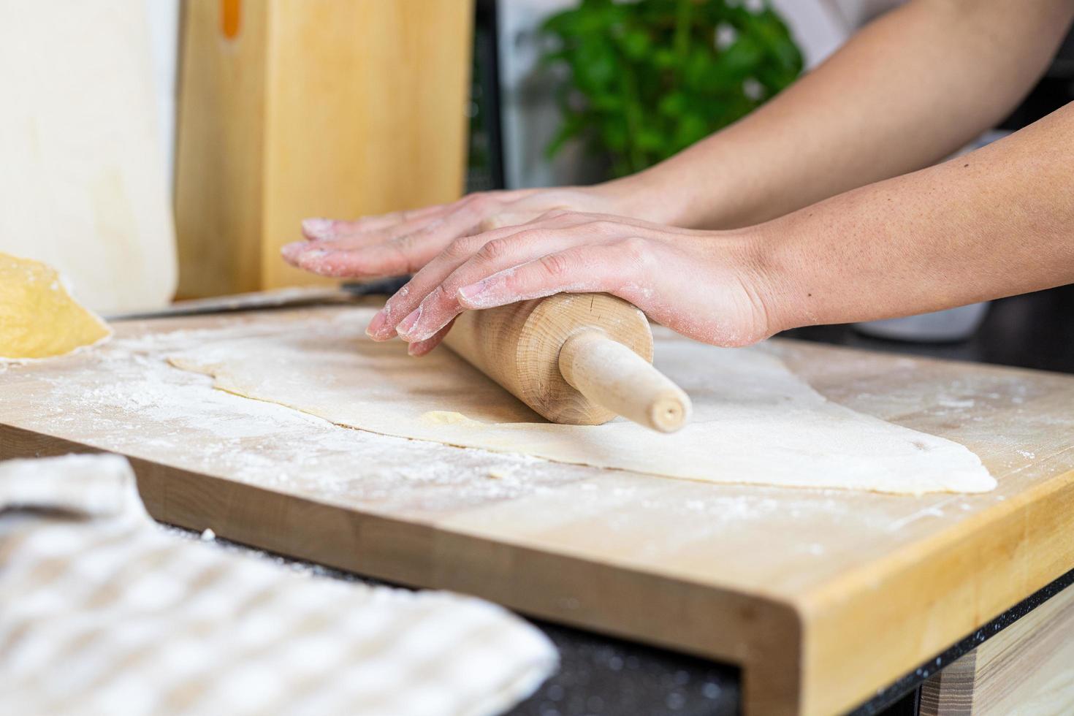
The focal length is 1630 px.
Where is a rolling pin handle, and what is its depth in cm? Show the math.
Pixel: (622, 381)
Endpoints: (563, 343), (687, 421)
Apparent size = sqrt((687 - 563)**2 + (421 - 343)**2) = 146 px
Physical size ~ 5.9 cm
Depth = focal length * physical size / apparent size = 1630 * 5.9 / 146 = 65.9 cm
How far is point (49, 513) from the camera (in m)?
0.575
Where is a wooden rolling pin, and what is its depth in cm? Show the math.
Pixel: (573, 359)
Endpoints: (456, 321), (689, 398)
Apparent size = sqrt((689 - 456)**2 + (398 - 321)**2) = 245 px
Physical size ~ 11.0 cm
Depth = focal length * physical size / apparent size = 1630 * 11.0 / 245 = 73.2 cm
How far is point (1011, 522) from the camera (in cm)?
62.3
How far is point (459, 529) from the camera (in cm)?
58.5
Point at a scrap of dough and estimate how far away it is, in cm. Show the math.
Pixel: (492, 418)
Endpoints: (169, 359), (994, 482)
Apparent size = sqrt((994 - 169)**2 + (482 - 359)**2) = 834 px
Physical size ~ 38.7 cm
Depth = focal length * physical size / apparent size = 1630 * 38.7 / 834 = 75.6 cm
